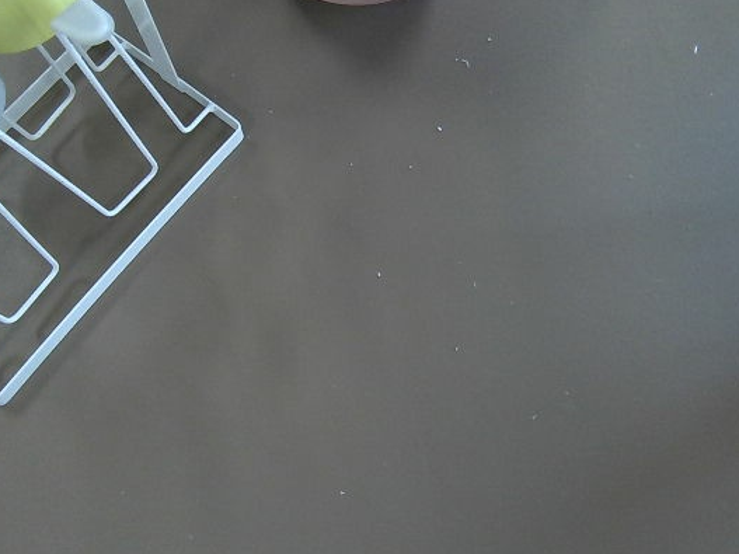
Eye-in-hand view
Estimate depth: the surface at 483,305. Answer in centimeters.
43 cm

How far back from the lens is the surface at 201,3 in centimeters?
47 cm

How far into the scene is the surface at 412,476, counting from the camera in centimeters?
39 cm

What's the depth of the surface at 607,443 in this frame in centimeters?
41 cm

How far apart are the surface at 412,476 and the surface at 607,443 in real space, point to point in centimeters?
12 cm

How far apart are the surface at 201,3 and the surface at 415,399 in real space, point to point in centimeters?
32 cm

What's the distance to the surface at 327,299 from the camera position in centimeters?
42 cm

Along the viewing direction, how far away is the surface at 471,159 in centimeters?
45 cm

